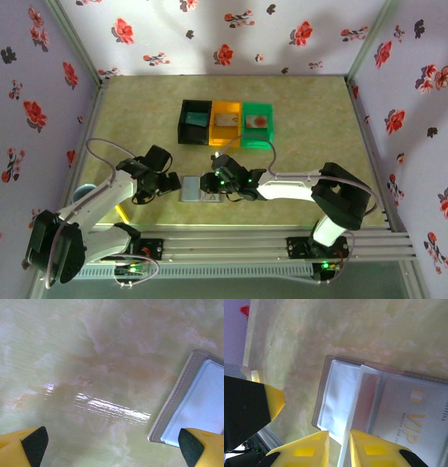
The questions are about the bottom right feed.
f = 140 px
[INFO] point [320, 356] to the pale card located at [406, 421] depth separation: 3.4 inches.
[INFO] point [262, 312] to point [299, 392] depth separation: 4.5 inches.
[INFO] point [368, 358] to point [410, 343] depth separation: 1.1 inches.
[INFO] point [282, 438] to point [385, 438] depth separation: 5.3 inches.
